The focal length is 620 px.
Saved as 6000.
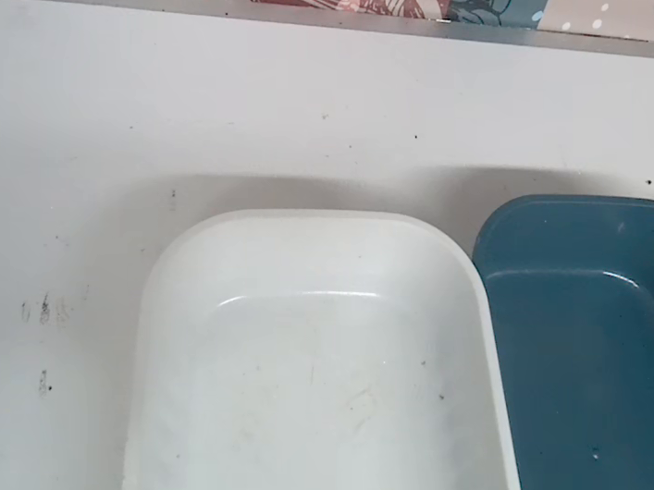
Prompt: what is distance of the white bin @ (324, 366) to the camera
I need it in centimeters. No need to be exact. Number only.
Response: 35

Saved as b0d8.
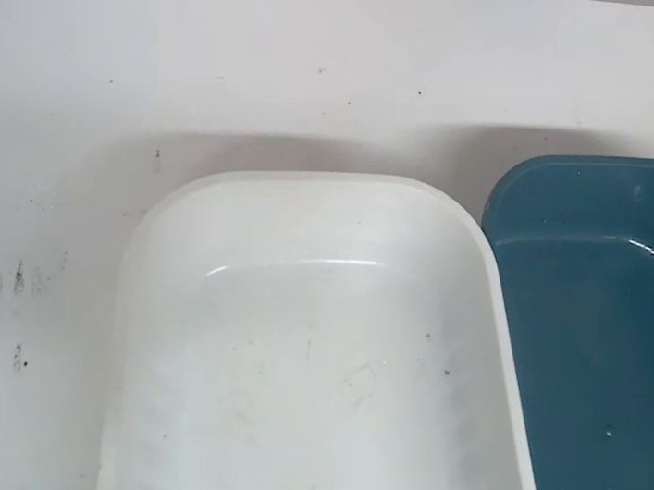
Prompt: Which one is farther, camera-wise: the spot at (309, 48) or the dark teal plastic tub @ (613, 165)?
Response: spot at (309, 48)

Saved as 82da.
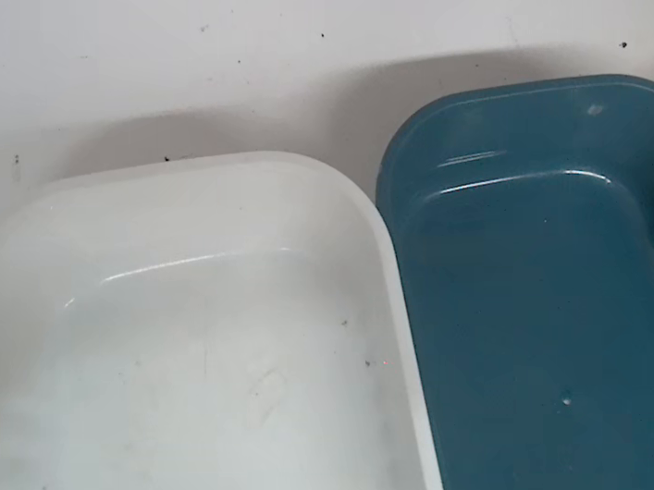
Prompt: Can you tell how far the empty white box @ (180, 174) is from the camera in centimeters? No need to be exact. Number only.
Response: 25

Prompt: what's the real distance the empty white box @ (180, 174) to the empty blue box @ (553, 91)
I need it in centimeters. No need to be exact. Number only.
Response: 16

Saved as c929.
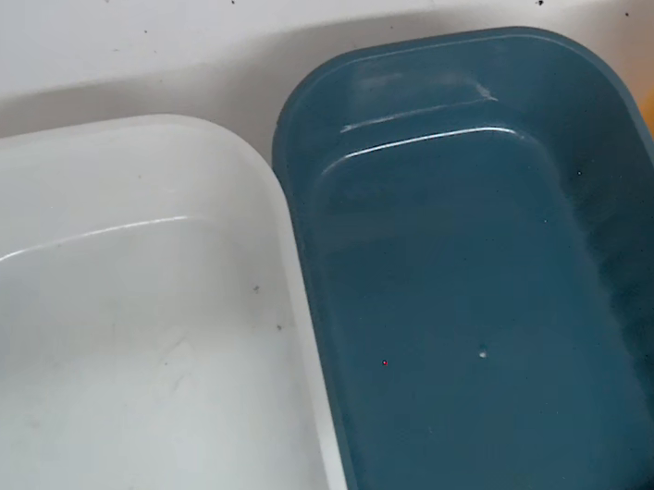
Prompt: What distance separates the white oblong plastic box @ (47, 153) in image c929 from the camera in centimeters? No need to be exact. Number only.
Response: 25

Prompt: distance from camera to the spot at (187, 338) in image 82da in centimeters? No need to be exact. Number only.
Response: 29

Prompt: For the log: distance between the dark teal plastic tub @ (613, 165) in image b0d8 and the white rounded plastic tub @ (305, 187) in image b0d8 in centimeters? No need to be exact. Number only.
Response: 17

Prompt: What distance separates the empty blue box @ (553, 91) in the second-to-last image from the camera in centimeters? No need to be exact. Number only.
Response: 27

